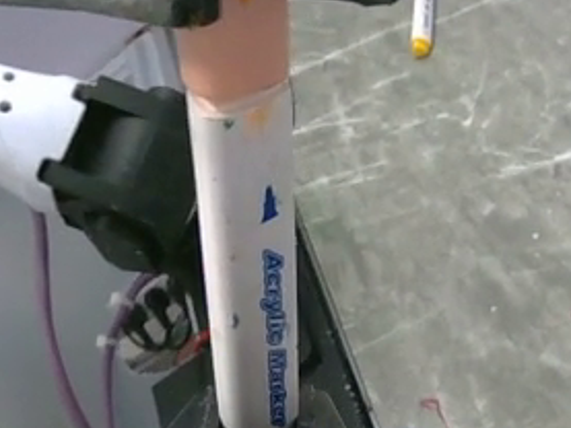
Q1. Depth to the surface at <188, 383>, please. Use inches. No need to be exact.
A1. Approximately 20 in

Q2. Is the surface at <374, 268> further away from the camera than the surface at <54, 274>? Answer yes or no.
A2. No

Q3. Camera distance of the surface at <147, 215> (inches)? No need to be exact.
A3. Approximately 16 in

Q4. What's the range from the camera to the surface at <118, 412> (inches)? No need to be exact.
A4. Approximately 21 in

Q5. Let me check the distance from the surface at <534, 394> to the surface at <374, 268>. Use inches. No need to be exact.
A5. Approximately 5 in

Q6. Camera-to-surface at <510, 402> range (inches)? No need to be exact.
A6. Approximately 15 in

